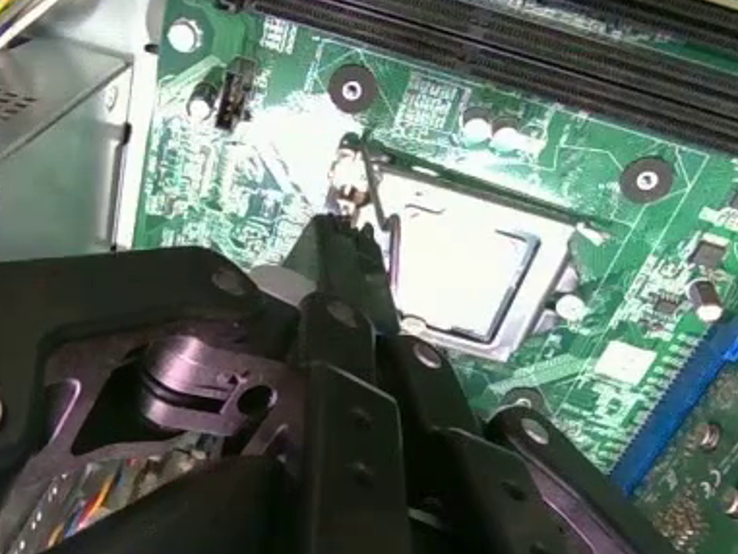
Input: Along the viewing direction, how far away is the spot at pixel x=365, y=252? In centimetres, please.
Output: 15.8
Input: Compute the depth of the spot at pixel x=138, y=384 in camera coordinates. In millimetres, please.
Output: 109
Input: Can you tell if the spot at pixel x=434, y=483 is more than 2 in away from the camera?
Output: yes
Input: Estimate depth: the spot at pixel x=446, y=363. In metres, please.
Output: 0.132
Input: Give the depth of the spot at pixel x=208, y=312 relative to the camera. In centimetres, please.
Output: 10.4
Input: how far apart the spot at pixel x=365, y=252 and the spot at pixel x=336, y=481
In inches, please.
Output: 3.3
